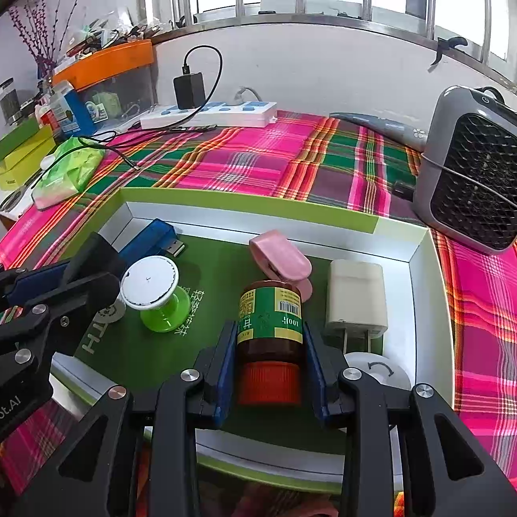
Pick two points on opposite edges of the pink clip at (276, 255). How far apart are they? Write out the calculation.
Actual size: about 4.7 cm
Endpoints: (257, 235), (311, 293)
Size in pixels = sqrt((311 - 257)^2 + (293 - 235)^2) = 79 px
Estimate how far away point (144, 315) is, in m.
0.129
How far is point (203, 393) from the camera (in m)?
0.073
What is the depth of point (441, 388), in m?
0.082
